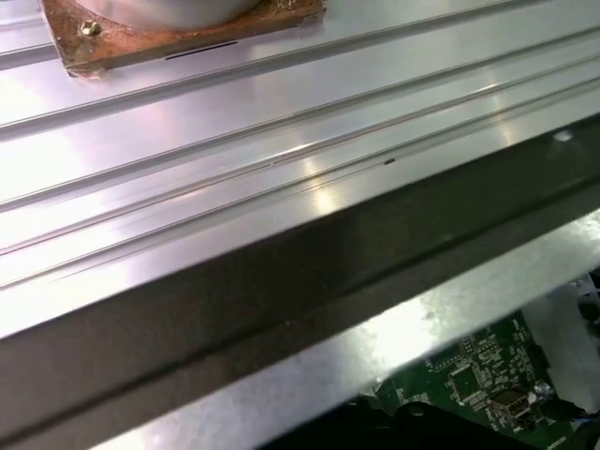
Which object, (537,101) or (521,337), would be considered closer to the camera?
(521,337)

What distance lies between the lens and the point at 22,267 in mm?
180

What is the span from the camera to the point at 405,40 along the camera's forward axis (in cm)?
25.3

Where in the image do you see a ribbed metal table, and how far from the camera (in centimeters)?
(233,140), 21.7 centimeters

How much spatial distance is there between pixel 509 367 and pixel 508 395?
16mm

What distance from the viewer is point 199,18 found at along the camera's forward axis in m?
0.208

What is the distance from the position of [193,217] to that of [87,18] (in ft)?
0.407

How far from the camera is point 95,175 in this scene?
0.196 m

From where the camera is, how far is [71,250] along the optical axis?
187 mm

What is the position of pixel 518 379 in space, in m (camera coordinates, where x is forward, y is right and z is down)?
(0.206, 0.124, 0.084)

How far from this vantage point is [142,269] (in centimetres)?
19.1

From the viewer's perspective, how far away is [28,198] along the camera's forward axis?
18.8 cm

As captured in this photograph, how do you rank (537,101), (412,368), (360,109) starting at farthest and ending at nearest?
(537,101) > (360,109) > (412,368)

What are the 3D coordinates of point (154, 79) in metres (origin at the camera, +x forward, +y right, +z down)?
(0.213, -0.083, -0.086)

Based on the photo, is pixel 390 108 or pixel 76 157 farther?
pixel 390 108

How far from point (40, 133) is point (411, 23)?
0.792ft

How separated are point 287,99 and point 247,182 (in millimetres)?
60

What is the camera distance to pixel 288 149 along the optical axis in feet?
0.729
